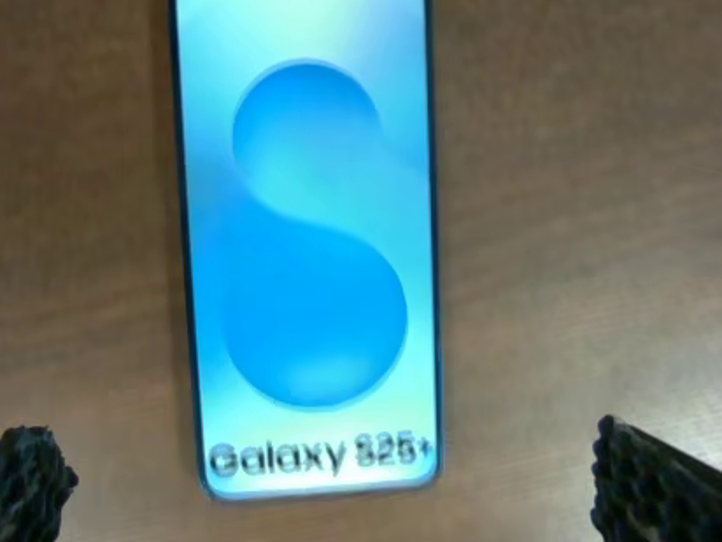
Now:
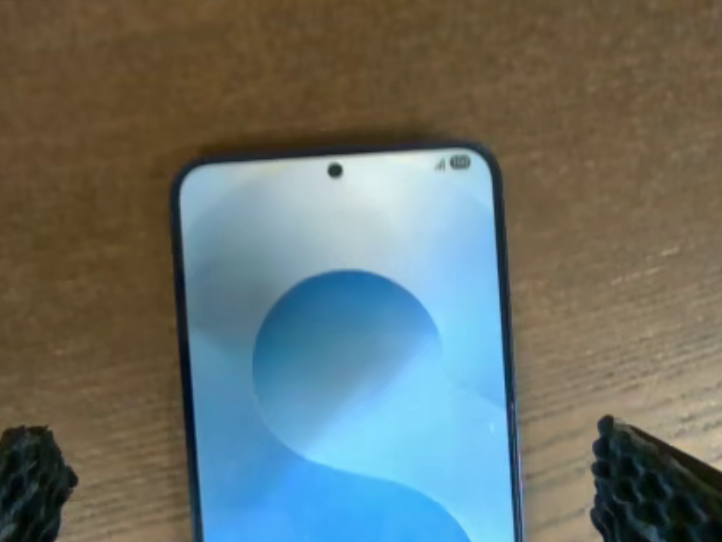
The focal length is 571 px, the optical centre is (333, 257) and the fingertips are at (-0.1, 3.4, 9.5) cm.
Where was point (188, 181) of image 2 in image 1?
out of view
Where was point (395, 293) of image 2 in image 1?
[344, 81]
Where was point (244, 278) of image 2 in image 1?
[227, 64]
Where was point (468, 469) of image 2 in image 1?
[398, 223]
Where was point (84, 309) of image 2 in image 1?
[97, 94]
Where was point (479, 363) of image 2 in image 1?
[409, 140]
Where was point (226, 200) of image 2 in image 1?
[214, 2]
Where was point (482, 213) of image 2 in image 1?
[415, 22]
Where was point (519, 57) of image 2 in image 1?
out of view
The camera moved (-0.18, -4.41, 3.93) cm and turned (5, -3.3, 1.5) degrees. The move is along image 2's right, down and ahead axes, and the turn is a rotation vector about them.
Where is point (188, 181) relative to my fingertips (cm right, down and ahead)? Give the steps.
Match in image 1: out of view, so can't triangulate
Depth ≈ 12.7 cm
Right of the camera = (x - centre x) × depth / focal length = (188 - 333) × 12.7 / 571 = -3.2 cm
Down from the camera = (y - centre y) × depth / focal length = (181 - 257) × 12.7 / 571 = -1.7 cm
From the fingertips = (right, down, depth) - fingertips = (-3.2, -1.7, 12.7) - (-0.1, 3.4, 9.5) = (-3.1, -5.1, 3.2) cm
Is that point where the fingertips would close? no
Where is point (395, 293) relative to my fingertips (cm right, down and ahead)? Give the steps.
Match in image 1: (344, 81)
Lens distortion: small
With the camera's turn undone = (344, 81) rotated by (-5, 3.3, -1.5) degrees = (372, 133)
Disparity in y = 133 - 293 = -160 px
Pixels from centre = 133 - 257 = -124 px
Depth = (focal length × move down - pixels from centre × move ahead) / disparity = (571 × (-4.41) - (-124) × 3.93) / (-160) = (-2518.11 - (-487.32)) / (-160) = -2030.79 / (-160) = 12.7 cm
Right of the camera = (x - centre x) × depth / focal length = (395 - 333) × 12.7 / 571 = 1.4 cm
Down from the camera = (y - centre y) × depth / focal length = (293 - 257) × 12.7 / 571 = 0.8 cm
From the fingertips = (right, down, depth) - fingertips = (1.4, 0.8, 12.7) - (-0.1, 3.4, 9.5) = (1.5, -2.6, 3.2) cm
Is that point where the fingertips would close? no
